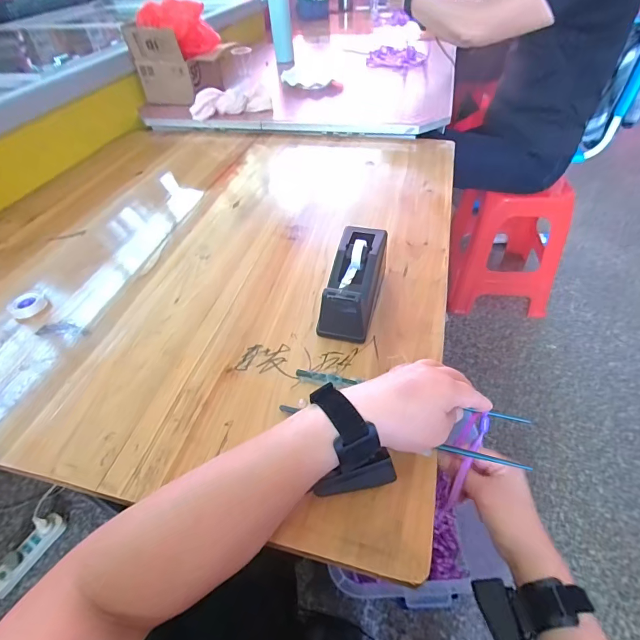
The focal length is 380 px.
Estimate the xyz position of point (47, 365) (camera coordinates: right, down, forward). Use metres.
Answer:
(-0.332, 0.056, 0.465)

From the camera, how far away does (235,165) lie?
2.793 feet

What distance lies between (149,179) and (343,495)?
0.756 meters

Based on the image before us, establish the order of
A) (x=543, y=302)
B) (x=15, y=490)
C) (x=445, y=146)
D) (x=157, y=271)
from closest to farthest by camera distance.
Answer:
(x=157, y=271) < (x=445, y=146) < (x=15, y=490) < (x=543, y=302)

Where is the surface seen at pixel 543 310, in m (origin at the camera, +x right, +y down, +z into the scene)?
(0.808, -0.036, 1.381)

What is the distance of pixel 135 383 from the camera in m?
0.433

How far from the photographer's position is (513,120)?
1.071 metres

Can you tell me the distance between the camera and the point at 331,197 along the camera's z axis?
70.4 cm

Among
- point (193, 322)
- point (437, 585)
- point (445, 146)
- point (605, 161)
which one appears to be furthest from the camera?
point (605, 161)

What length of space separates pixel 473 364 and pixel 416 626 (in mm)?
758

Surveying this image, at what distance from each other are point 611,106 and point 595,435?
1.125 meters

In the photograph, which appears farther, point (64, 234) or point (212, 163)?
point (212, 163)

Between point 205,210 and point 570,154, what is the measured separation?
39.88 inches

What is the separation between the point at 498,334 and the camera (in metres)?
1.372

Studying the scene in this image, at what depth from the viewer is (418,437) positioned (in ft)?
0.995

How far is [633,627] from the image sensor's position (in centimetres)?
80.4

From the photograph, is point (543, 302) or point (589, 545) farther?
point (543, 302)

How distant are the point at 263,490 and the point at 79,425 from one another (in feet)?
0.806

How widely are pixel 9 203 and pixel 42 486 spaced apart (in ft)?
2.631

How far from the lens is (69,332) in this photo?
502 mm

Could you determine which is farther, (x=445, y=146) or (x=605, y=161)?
(x=605, y=161)

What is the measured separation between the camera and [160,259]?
23.82 inches

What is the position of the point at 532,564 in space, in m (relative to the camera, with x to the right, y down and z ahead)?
(0.202, 0.233, 0.363)
